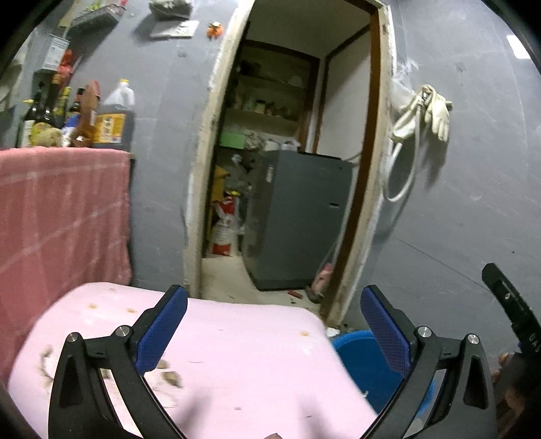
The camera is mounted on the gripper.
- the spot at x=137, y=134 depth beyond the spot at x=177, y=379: 354 mm
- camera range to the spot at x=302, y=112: 1796 mm
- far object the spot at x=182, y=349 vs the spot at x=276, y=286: The spot at x=276, y=286
